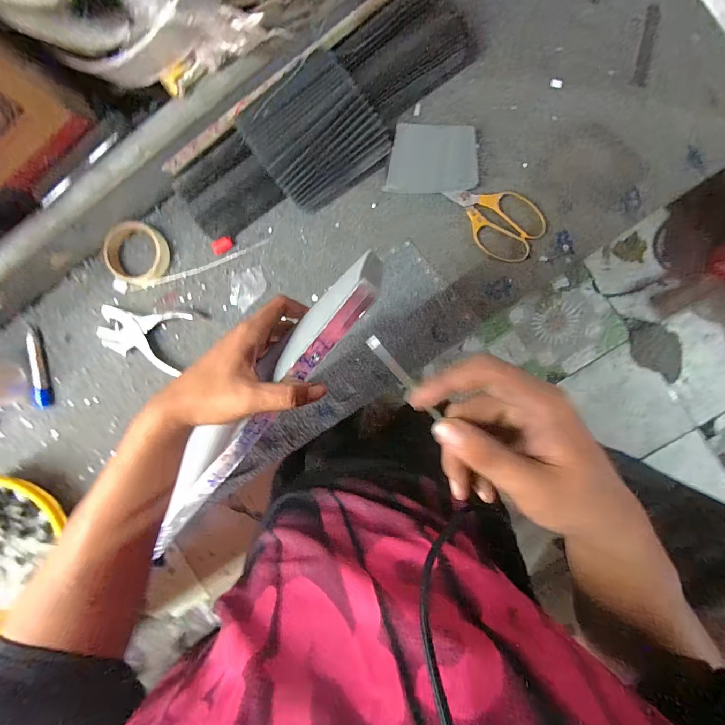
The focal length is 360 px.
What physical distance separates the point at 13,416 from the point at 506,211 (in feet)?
2.644

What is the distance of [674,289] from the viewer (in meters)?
1.276

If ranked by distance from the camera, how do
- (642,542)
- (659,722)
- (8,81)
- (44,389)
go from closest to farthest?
(659,722) < (642,542) < (8,81) < (44,389)

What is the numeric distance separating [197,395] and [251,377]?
45mm

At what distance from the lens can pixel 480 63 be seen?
48.7 cm

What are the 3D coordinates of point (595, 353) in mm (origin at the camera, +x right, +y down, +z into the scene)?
(861, -35, 1340)

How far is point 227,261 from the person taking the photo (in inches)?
21.01

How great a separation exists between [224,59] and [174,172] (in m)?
0.150

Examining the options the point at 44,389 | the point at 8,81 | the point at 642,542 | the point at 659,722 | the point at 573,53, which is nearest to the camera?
the point at 659,722

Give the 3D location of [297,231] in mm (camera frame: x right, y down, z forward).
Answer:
(-93, -189, 523)

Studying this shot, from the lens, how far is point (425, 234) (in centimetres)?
51.0

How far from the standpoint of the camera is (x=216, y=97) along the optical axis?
0.455 metres

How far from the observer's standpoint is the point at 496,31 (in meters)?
0.482

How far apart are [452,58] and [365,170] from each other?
181 millimetres

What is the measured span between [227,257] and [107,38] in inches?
10.10

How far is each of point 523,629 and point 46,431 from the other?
696 mm

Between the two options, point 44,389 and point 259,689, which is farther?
point 44,389

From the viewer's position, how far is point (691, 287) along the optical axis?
125.5cm

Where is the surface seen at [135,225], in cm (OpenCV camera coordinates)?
(-33.4, -20.1, 53.3)

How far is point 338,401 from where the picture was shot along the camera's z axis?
53.4cm

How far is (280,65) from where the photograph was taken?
1.488 ft

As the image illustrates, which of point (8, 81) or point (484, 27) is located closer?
point (8, 81)

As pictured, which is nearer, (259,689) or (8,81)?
(259,689)
